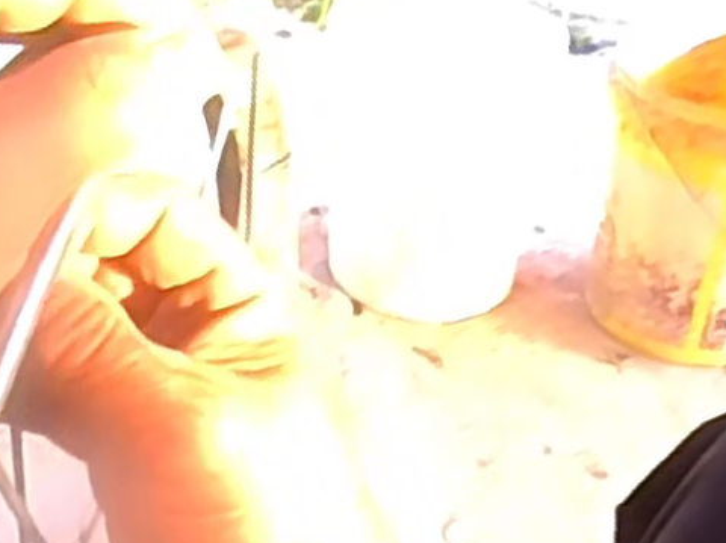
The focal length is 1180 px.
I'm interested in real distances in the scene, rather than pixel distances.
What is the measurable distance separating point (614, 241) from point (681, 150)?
0.666 ft

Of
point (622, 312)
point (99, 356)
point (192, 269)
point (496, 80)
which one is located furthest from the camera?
point (496, 80)

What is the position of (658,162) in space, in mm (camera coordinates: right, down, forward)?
(358, -132, 1409)

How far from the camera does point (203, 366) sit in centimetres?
27.4

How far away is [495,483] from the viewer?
1370 millimetres

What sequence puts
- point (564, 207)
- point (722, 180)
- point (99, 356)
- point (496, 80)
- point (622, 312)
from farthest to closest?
1. point (496, 80)
2. point (564, 207)
3. point (622, 312)
4. point (722, 180)
5. point (99, 356)

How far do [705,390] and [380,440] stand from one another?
16.41 inches

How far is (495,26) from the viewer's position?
98.84 inches

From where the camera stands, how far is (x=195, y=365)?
27.4 centimetres

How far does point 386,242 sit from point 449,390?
1.136 feet

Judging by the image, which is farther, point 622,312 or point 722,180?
point 622,312

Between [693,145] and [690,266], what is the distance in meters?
0.17

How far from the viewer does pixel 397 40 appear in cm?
240.5

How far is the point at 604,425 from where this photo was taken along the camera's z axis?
145.1cm

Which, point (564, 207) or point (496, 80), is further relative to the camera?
point (496, 80)

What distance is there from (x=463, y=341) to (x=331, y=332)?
177 millimetres

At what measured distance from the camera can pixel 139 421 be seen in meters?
0.26

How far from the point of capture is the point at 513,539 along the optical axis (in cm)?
128.0

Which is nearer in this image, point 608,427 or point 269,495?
point 269,495

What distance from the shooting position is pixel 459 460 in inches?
55.77

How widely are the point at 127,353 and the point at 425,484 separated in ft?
3.73

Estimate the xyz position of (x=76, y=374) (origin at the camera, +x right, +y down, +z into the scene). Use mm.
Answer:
(-63, 23, 262)

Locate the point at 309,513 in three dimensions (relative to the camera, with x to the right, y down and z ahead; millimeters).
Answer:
(-13, 57, 277)
